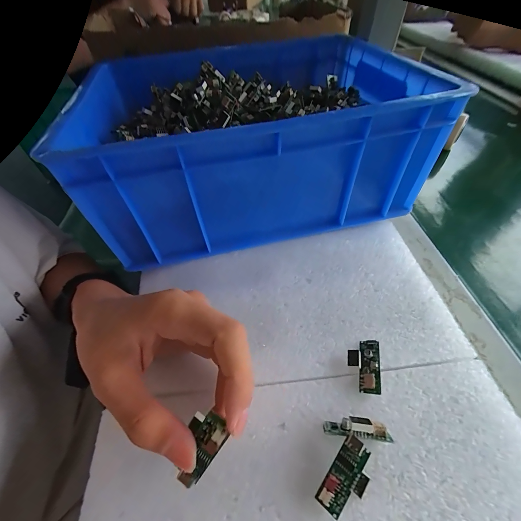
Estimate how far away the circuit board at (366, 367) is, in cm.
18.7
